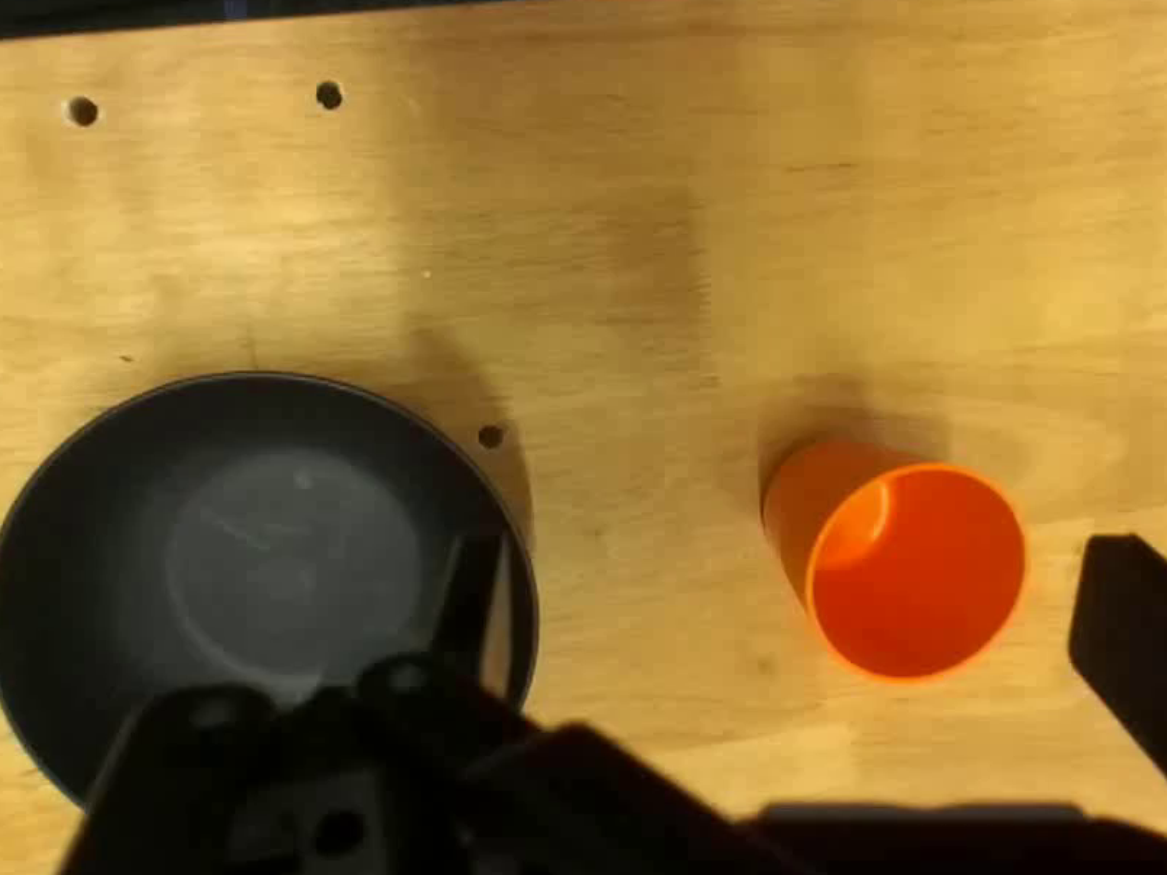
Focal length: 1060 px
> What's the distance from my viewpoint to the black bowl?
39.6cm
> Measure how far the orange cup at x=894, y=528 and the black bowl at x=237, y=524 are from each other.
25.2cm
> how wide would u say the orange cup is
9.1cm
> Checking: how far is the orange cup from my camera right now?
42.0cm
